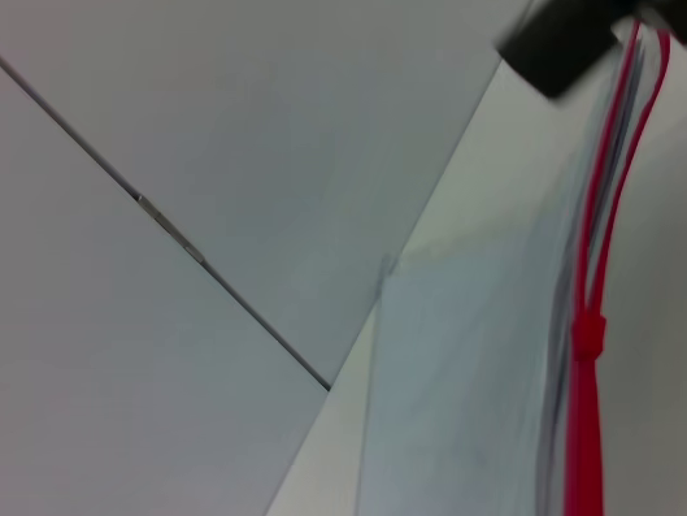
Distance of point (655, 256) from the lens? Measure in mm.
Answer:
405
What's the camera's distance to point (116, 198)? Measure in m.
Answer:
0.362
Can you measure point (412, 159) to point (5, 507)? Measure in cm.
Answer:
32.1
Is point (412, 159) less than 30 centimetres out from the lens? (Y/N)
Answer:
N
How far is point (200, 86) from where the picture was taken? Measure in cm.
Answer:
39.5
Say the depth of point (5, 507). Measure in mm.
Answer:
327
